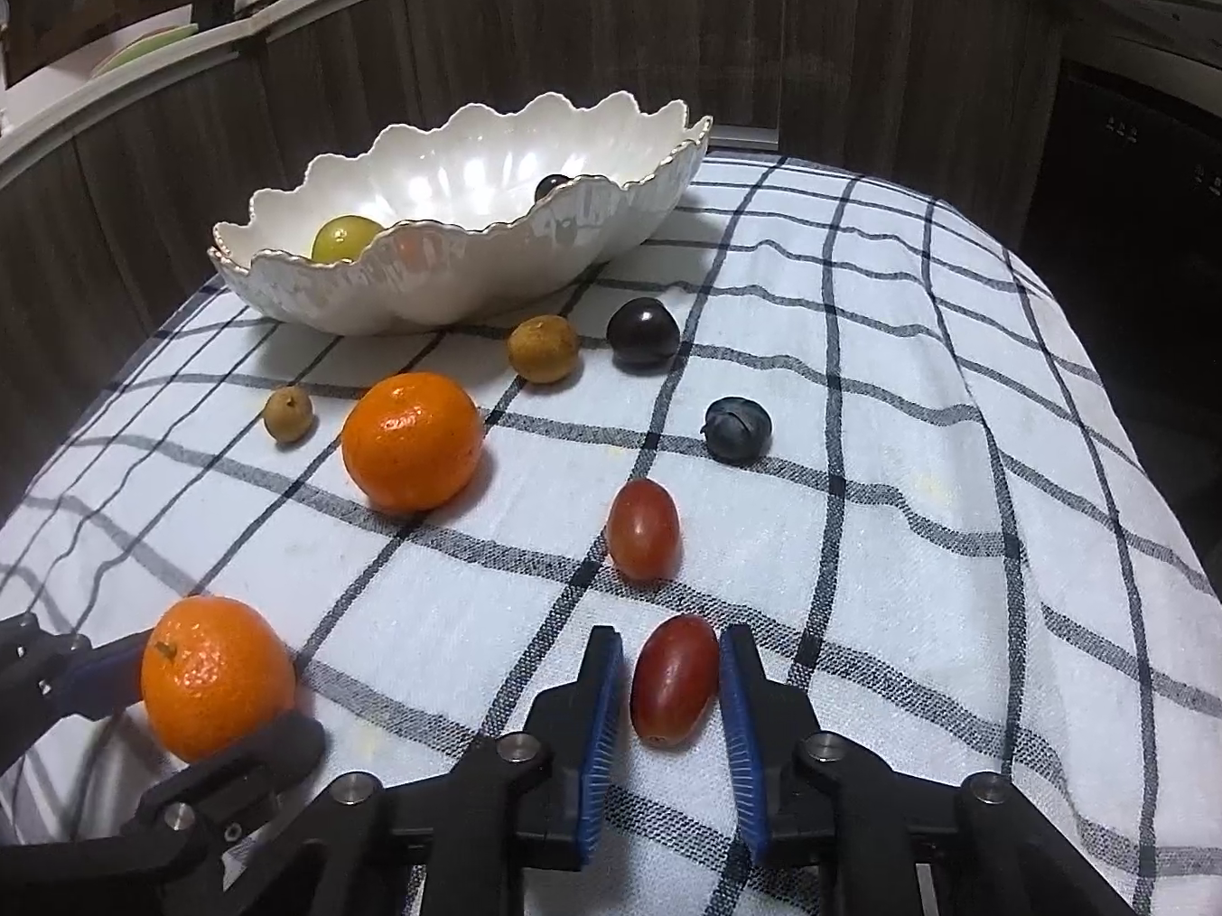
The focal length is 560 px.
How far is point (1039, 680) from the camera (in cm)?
10.3
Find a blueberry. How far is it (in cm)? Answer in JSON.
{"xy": [739, 425], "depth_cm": 16.5}
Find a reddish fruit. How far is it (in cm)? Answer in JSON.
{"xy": [678, 666], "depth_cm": 11.1}
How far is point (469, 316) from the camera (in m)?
0.223
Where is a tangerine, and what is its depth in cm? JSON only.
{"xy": [413, 437], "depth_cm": 14.3}
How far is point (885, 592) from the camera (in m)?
0.135
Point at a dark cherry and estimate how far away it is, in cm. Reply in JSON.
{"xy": [643, 335], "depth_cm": 19.5}
